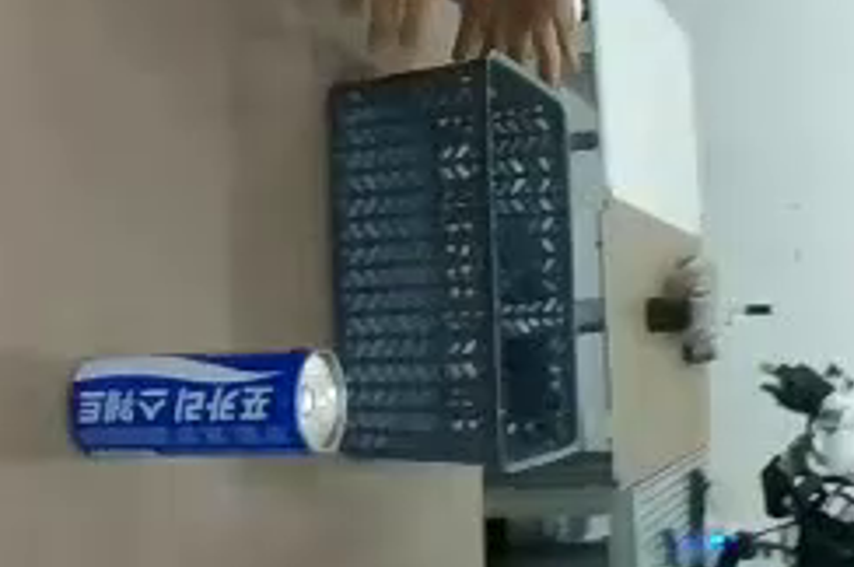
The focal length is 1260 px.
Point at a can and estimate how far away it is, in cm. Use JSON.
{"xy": [162, 404], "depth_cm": 60.4}
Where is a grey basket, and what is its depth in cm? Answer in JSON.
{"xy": [449, 159], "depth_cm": 86.7}
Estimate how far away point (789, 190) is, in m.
4.266
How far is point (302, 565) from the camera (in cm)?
86.7
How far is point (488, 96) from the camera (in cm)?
84.8
